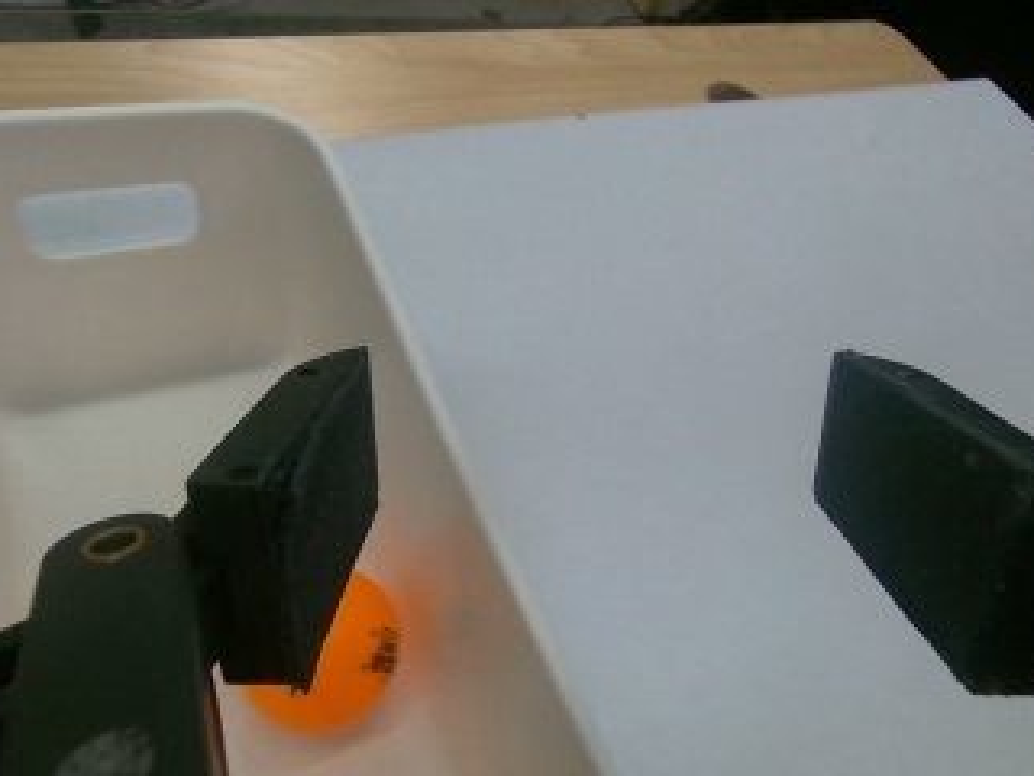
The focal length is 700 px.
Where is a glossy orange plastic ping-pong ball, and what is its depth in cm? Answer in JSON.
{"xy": [357, 661], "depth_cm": 18.2}
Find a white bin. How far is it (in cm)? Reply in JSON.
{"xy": [63, 354], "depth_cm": 20.2}
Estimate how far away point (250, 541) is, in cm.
6.8
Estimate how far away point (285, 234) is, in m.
0.200
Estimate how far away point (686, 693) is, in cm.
22.6
